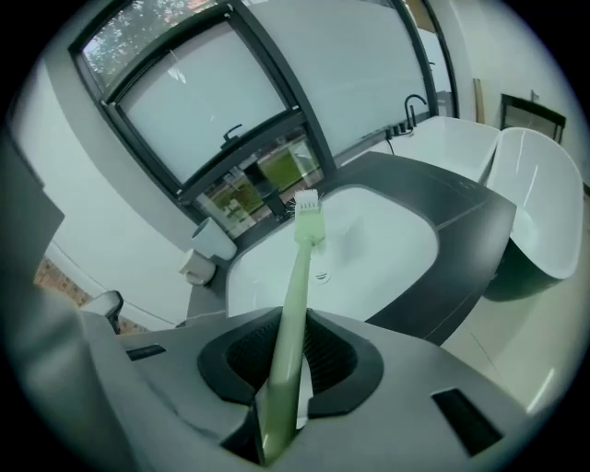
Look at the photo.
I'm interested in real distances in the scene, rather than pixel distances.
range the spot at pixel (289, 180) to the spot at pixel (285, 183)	4.0 cm
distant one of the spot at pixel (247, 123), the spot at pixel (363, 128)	The spot at pixel (363, 128)
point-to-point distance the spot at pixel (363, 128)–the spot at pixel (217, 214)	141.0 cm
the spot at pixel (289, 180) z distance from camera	103.0 cm
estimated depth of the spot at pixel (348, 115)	86.2 cm
